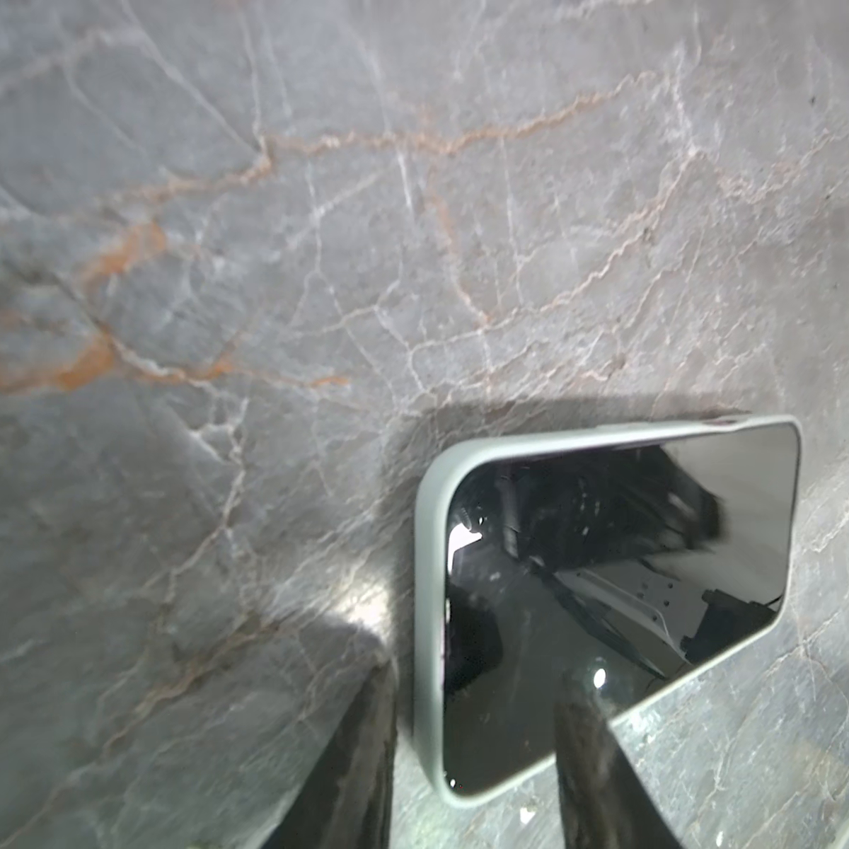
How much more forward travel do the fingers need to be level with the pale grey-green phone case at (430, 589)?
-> 8 mm
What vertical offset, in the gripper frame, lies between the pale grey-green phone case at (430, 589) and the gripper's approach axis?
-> 18 mm up
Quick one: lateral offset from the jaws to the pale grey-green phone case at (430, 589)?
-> 8 mm left
